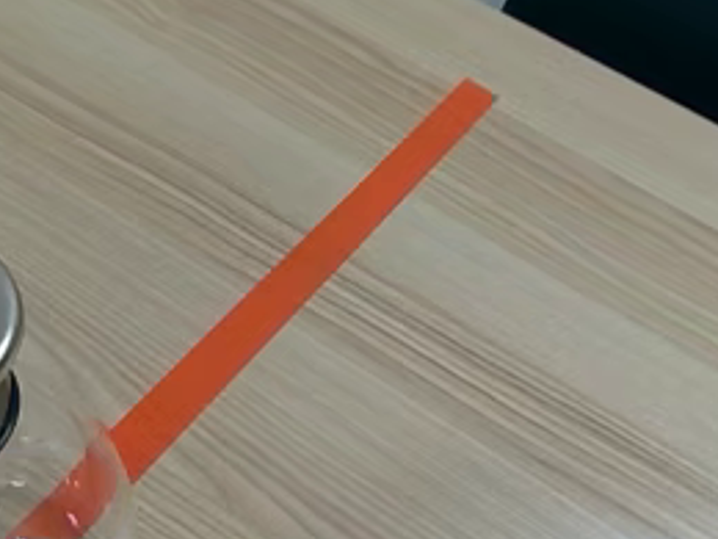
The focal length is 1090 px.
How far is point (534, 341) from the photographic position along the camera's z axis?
43.3 centimetres

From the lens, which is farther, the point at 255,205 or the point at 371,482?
the point at 255,205

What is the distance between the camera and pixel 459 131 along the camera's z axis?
504 mm

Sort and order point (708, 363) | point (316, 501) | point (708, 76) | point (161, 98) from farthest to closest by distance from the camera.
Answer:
point (708, 76) > point (161, 98) > point (708, 363) > point (316, 501)

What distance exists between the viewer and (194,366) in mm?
403

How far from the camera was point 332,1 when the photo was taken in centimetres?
55.1

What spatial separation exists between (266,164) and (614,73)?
19.5 cm

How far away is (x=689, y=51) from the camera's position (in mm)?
560

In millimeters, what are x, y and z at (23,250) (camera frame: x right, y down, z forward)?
(-129, -7, 424)

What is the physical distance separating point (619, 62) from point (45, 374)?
34.6cm

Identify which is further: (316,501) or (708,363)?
(708,363)

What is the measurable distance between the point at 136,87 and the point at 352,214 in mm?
117

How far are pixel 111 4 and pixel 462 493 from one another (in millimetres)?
293

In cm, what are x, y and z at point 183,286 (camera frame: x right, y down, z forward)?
(-6.8, 0.6, 42.5)

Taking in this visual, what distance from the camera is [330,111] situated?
1.637 ft

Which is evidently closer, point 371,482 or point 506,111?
point 371,482

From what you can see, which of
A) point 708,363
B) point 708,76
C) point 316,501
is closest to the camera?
point 316,501

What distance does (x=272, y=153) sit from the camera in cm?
47.7

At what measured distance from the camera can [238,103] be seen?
49.4 centimetres

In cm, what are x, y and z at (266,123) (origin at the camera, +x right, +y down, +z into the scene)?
(-4.1, -6.6, 48.9)

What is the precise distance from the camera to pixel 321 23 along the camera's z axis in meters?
0.538

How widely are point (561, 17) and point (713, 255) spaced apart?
6.85 inches
